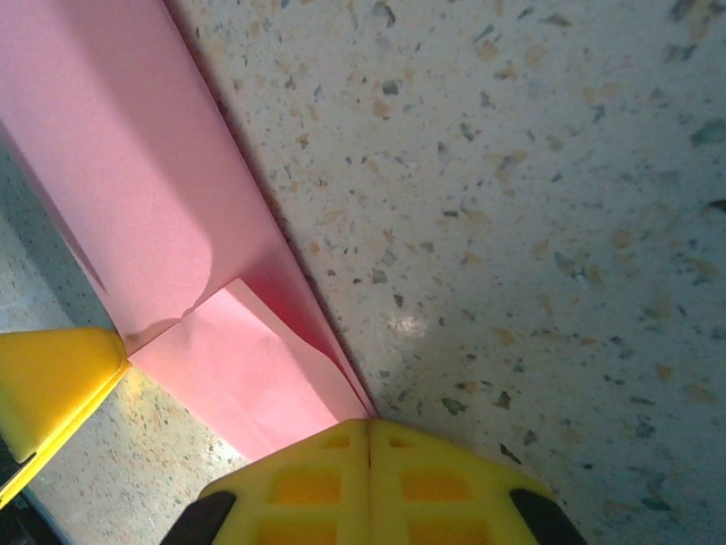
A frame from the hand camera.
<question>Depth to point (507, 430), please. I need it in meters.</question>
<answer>Roughly 0.074 meters</answer>
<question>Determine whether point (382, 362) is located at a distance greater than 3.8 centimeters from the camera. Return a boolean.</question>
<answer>True</answer>
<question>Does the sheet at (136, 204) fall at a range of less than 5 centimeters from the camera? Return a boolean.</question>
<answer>False</answer>
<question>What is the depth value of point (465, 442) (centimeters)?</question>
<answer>Roughly 8.0 centimeters</answer>
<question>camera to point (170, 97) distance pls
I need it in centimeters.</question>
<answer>Roughly 10.0 centimeters</answer>
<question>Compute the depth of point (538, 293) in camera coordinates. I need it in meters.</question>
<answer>Roughly 0.065 meters</answer>
